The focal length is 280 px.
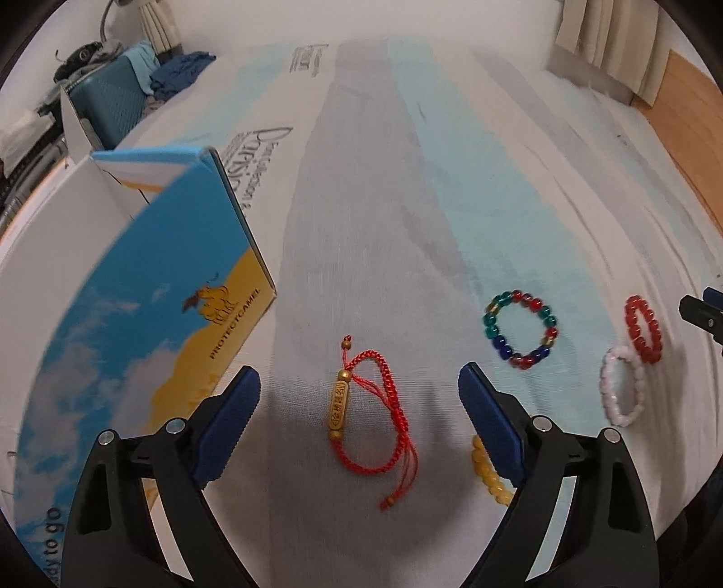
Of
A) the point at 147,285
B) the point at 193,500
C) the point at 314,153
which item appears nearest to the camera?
the point at 193,500

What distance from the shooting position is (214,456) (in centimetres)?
6.6

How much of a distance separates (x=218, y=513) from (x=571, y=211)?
1.488ft

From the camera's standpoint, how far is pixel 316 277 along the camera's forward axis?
207 millimetres

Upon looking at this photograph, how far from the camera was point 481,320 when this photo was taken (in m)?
0.189

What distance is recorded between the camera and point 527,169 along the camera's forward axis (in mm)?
307

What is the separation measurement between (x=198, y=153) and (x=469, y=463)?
21.9 cm

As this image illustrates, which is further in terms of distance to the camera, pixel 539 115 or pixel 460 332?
pixel 539 115

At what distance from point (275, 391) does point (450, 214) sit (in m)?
0.214

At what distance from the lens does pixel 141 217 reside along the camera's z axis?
0.076m

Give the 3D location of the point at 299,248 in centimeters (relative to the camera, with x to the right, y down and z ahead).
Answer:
(-4.9, -4.1, 22.3)

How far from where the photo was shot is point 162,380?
111 millimetres

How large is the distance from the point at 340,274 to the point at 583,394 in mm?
218

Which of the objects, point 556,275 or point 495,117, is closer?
point 556,275

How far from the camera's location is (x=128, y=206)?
0.199 m

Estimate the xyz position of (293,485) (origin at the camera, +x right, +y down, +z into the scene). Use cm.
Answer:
(-3.9, 11.0, 13.3)

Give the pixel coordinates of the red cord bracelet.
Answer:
(373, 419)

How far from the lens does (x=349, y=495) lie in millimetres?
131
